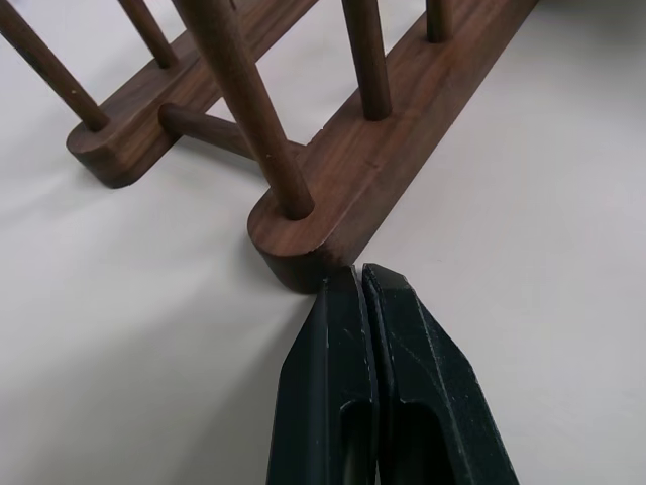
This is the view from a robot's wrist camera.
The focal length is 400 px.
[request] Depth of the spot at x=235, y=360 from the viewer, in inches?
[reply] Close to 4 inches.
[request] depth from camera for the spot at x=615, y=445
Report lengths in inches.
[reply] 3 inches or so.
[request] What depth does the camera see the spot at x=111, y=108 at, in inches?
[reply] That's 6 inches.
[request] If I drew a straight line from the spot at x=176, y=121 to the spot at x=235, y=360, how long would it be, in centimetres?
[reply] Straight line: 10 centimetres.
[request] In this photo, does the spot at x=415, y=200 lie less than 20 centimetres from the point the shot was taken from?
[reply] yes
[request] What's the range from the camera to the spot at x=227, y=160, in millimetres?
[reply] It's about 146 millimetres away.
